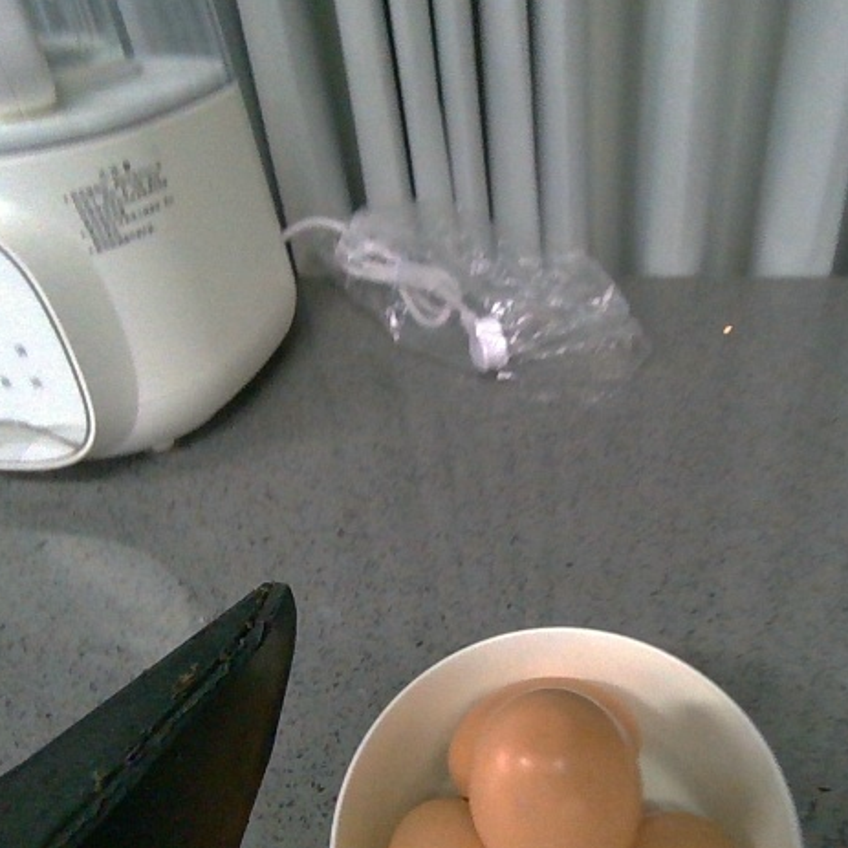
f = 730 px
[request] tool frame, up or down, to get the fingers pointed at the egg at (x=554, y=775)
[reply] It's down in the gripper's frame.
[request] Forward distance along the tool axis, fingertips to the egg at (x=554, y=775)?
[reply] 2.8 centimeters from the fingertips.
